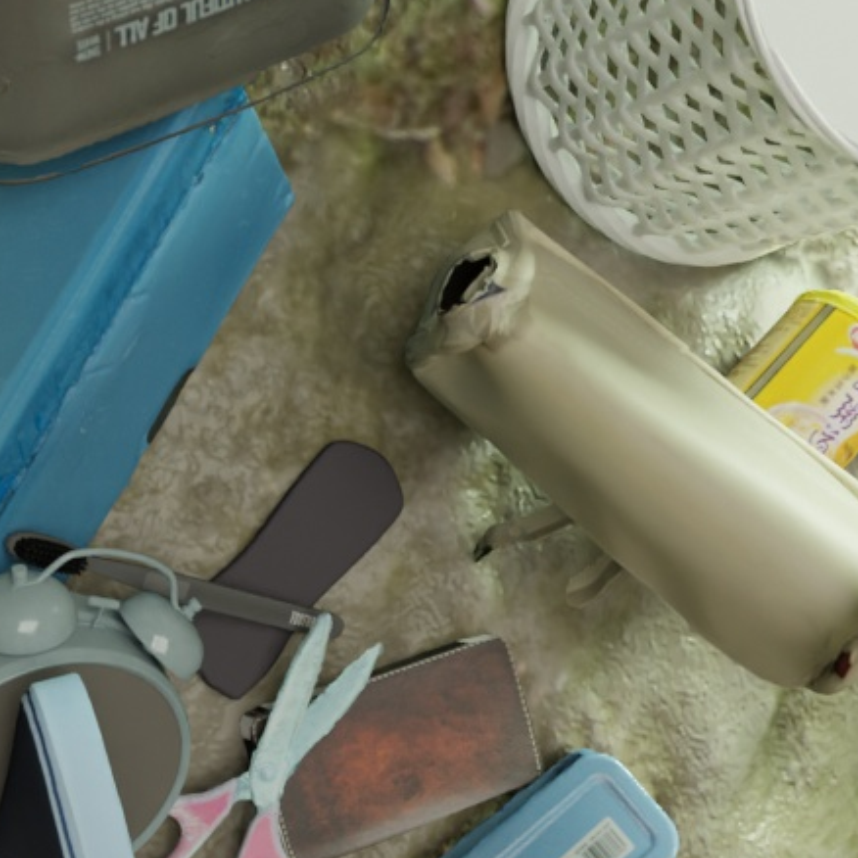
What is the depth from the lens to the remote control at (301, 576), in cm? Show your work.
Opposite edges: (383, 456), (199, 677)
Real span parallel to the image plane ≈ 12.3 cm
Span in pixels = √((383 - 199)² + (677 - 456)²) = 288 px
Focal length ≈ 1800 px
Distance from the camera = focal length × real span / span in pixels = 1800 × 12.3 / 288 = 76.9 cm
